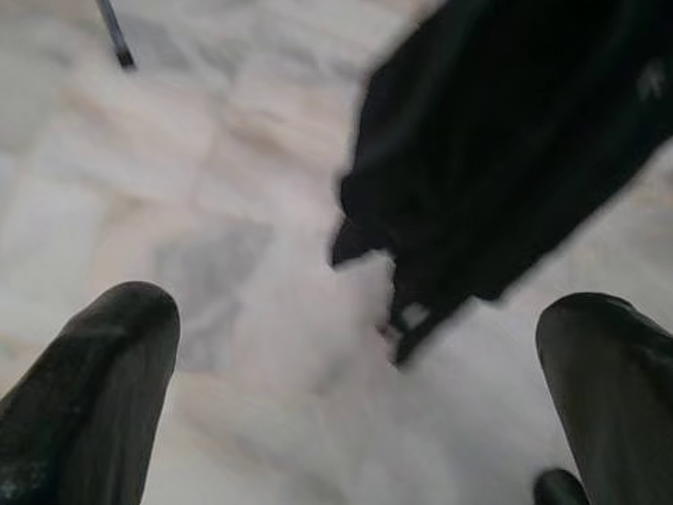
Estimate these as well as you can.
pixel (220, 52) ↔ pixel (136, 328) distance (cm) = 93
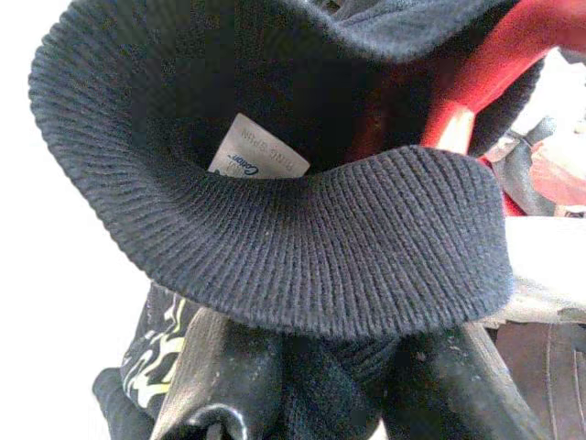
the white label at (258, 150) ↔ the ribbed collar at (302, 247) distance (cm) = 5
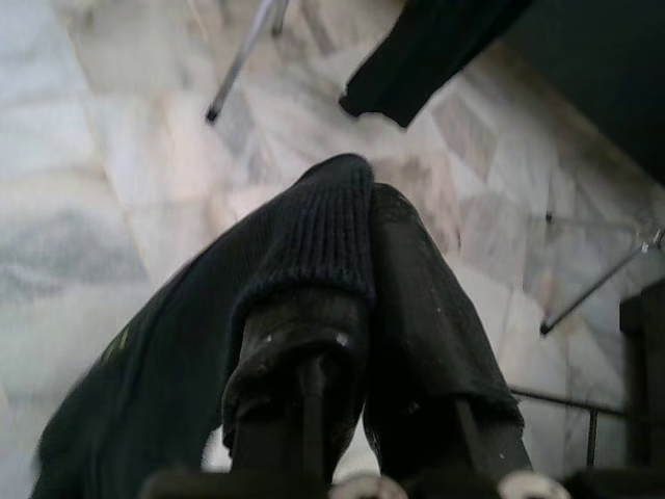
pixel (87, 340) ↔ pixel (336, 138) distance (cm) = 69
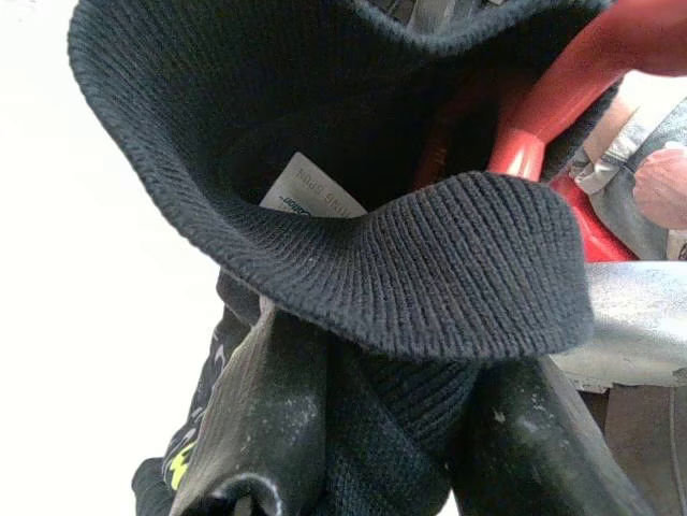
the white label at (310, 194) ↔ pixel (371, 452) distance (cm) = 6
